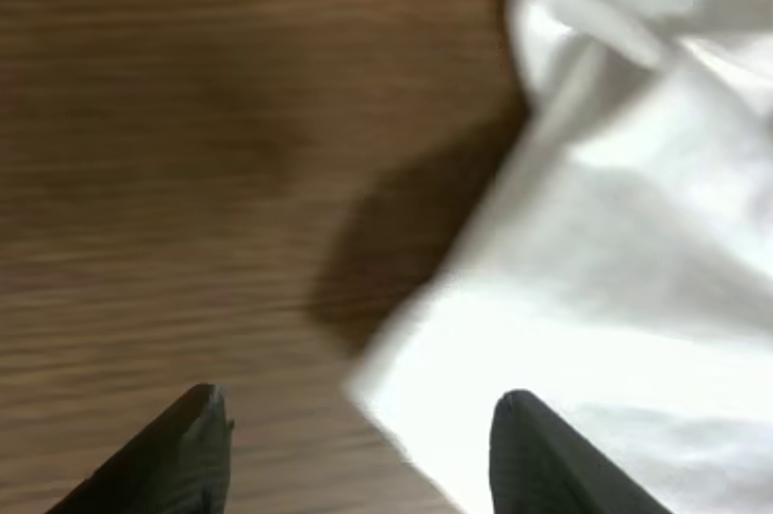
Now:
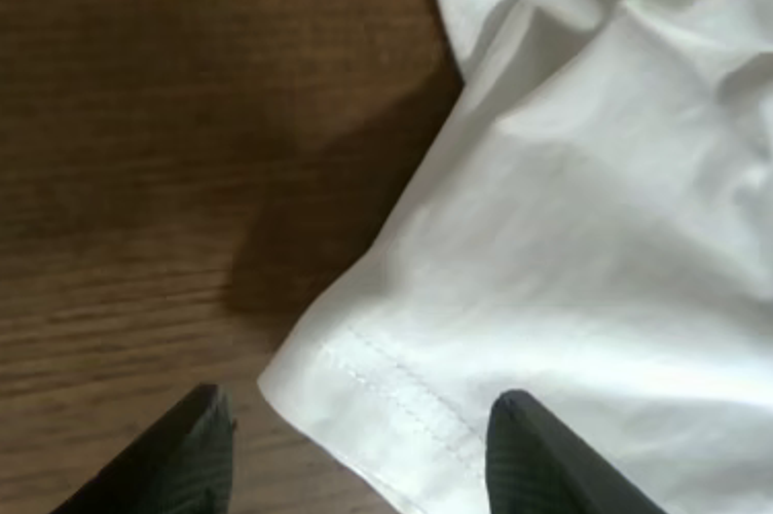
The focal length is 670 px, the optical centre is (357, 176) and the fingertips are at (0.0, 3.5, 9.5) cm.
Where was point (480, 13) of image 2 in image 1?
[551, 49]
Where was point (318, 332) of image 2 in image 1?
[396, 341]
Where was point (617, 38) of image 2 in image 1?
[676, 74]
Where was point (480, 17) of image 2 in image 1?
[551, 53]
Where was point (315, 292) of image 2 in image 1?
[393, 304]
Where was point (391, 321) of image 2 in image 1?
[467, 332]
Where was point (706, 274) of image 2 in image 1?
[755, 296]
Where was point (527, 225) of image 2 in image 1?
[594, 245]
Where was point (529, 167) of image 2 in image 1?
[595, 192]
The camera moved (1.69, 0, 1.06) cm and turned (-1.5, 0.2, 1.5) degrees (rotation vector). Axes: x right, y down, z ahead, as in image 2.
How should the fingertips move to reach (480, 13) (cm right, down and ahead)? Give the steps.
Same point in image 1: (551, 49)
Lens distortion: small
Without the rotation = (551, 49) rotated by (1.5, -0.2, -1.5) degrees = (546, 26)
Shift in x = 546 − 480 = 66 px
Pixels from centre = 546 − 357 = 189 px
Depth = (focal length × move right − pixels from centre × move ahead) ÷ shift = (670 × 1.69 − 189 × 1.06) ÷ 66 = (1132.3 − 200.34) ÷ 66 = 931.96 ÷ 66 = 14.1 cm
Right of the camera = (x − centre x) × depth ÷ focal length = (480 − 357) × 14.1 ÷ 670 = 2.6 cm
Down from the camera = (y − centre y) × depth ÷ focal length = (13 − 176) × 14.1 ÷ 670 = -3.4 cm
Offset = (right, down, depth) − fingertips = (2.6, -3.4, 14.1) − (0.0, 3.5, 9.5) = (2.6, -6.9, 4.6) cm
Between the fingers? no
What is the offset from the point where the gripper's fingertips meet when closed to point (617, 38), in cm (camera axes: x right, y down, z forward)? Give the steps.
Same point in image 1: (676, 74)
Lens distortion: small
Without the rotation = (676, 74) rotated by (1.5, -0.2, -1.5) degrees = (672, 48)
Shift in x = 672 − 617 = 55 px
Pixels from centre = 672 − 357 = 315 px
Depth = (focal length × move right − pixels from centre × move ahead) ÷ shift = (670 × 1.69 − 315 × 1.06) ÷ 55 = (1132.3 − 333.9) ÷ 55 = 798.4 ÷ 55 = 14.5 cm
Right of the camera = (x − centre x) × depth ÷ focal length = (617 − 357) × 14.5 ÷ 670 = 5.6 cm
Down from the camera = (y − centre y) × depth ÷ focal length = (38 − 176) × 14.5 ÷ 670 = -3.0 cm
Offset = (right, down, depth) − fingertips = (5.6, -3.0, 14.5) − (0.0, 3.5, 9.5) = (5.6, -6.5, 5.0) cm
Between the fingers? no
